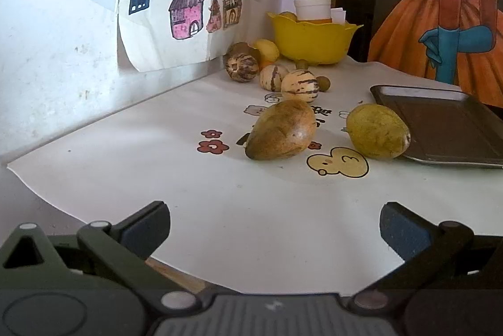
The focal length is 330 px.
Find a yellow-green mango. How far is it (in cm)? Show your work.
Pixel: (377, 131)
Edge pixels: (366, 103), (390, 159)
Apparent size = sqrt((390 - 366)^2 + (159 - 103)^2) = 61 px
True size ≈ 6.2 cm
Distance = focal length * true size / apparent size = 330 * 6.2 / 61 = 33.5 cm
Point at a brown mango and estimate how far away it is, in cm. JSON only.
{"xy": [281, 129], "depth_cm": 29.3}
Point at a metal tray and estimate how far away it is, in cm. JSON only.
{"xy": [461, 127], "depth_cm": 44.4}
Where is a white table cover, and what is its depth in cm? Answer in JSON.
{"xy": [227, 215], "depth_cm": 22.8}
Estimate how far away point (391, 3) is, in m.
0.96
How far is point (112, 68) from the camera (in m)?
0.35
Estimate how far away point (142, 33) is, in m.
0.37
